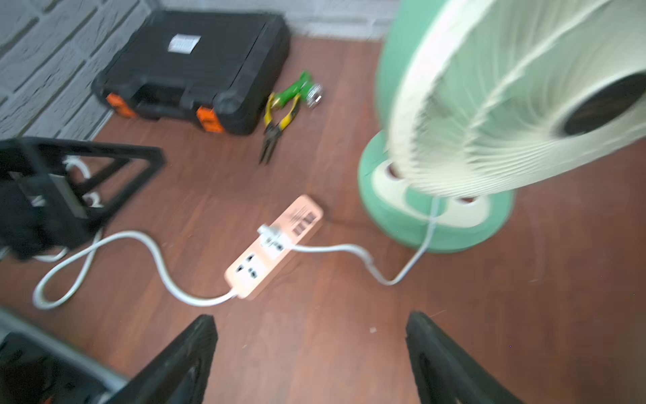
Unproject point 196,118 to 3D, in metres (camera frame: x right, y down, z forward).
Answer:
(-0.226, -0.146, 0.438)

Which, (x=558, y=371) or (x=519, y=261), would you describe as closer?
(x=558, y=371)

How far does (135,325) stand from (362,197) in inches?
15.29

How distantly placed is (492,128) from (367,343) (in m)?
0.266

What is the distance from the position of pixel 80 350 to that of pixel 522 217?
0.680 meters

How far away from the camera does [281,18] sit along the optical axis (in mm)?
500

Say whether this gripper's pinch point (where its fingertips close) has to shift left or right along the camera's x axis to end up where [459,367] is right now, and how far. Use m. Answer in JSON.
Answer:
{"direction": "right", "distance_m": 0.041}

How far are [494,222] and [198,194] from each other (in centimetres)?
47.7

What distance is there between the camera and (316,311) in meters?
0.318

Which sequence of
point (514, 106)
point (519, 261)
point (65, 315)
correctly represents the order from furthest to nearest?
point (65, 315) > point (519, 261) > point (514, 106)

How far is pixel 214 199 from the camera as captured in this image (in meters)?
0.415

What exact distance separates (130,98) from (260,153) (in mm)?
288

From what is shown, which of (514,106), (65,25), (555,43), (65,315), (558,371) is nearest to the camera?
(555,43)

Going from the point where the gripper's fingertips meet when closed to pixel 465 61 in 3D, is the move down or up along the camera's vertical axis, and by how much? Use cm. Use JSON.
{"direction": "up", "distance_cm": 11.9}

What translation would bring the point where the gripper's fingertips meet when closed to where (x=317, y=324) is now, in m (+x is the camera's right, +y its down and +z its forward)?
(0.004, 0.109, 0.216)

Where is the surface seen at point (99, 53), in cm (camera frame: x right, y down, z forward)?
(-50.1, -31.7, 52.7)

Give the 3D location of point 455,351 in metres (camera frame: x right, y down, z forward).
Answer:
(0.044, 0.044, 0.070)

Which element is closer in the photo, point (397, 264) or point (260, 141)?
point (397, 264)

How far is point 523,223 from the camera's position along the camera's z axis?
33.0cm

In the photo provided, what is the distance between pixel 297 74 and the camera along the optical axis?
0.522 metres

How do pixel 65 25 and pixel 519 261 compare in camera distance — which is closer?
pixel 519 261

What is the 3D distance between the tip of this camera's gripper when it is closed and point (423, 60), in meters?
0.129

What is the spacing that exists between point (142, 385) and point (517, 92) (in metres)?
0.209

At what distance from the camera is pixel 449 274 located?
12.38 inches

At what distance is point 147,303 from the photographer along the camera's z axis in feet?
1.156

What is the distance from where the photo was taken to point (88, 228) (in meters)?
0.179

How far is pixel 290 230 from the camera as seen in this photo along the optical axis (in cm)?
33.7
